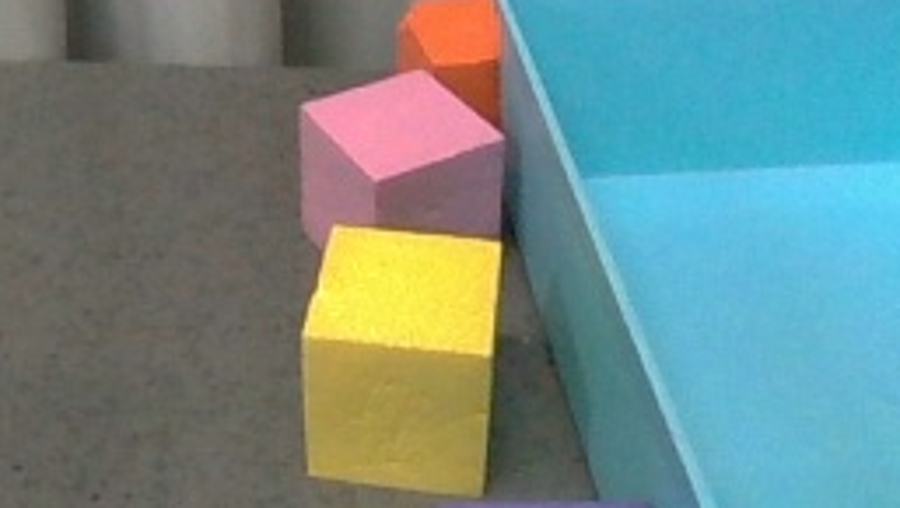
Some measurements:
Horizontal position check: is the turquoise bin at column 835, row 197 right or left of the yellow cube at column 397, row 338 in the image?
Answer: Right
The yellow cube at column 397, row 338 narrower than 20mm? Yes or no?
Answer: No
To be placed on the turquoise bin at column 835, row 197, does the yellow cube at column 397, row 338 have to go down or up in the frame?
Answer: Up
